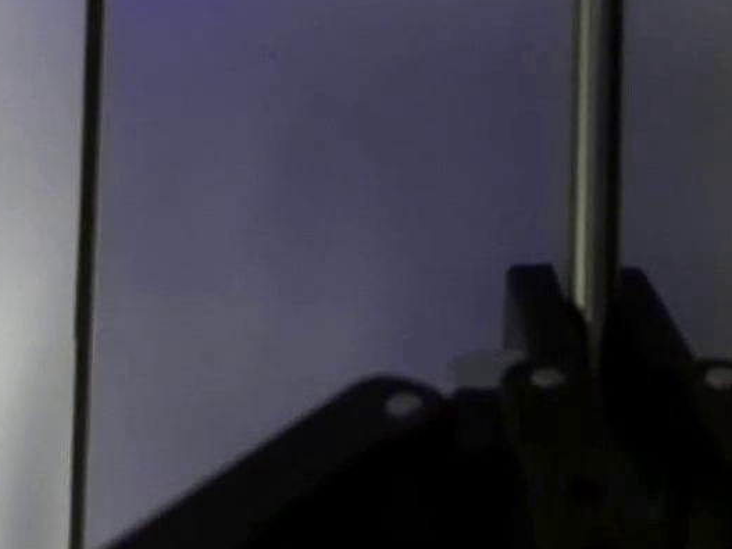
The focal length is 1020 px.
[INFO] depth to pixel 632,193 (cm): 17.3
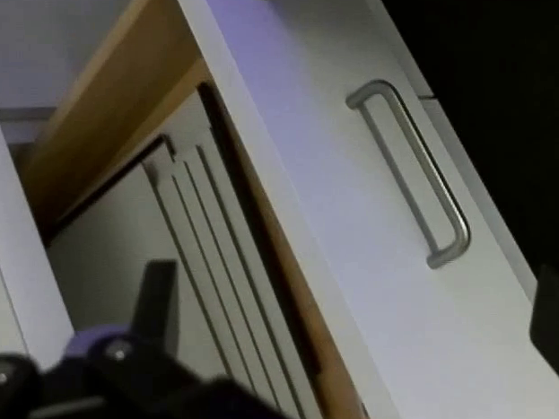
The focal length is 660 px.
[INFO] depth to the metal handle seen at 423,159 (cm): 36.4
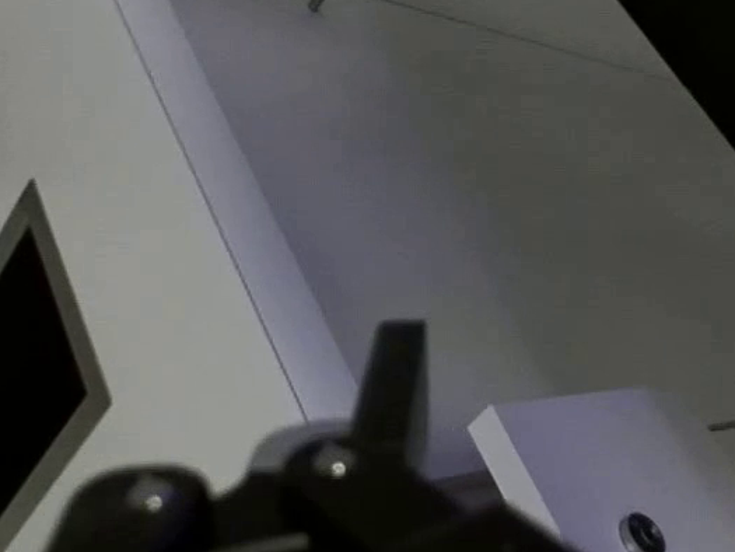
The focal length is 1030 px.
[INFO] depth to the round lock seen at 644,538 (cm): 44.0
